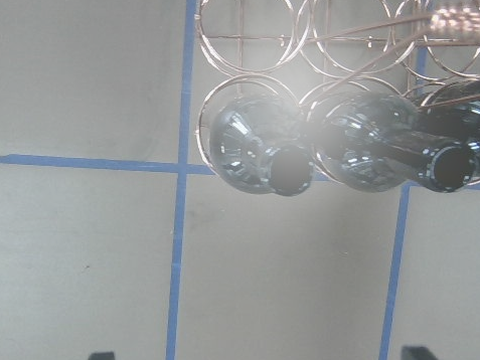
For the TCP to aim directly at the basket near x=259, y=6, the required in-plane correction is 25 millimetres to the right and 202 millimetres up.
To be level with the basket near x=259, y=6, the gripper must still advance 328 millimetres.
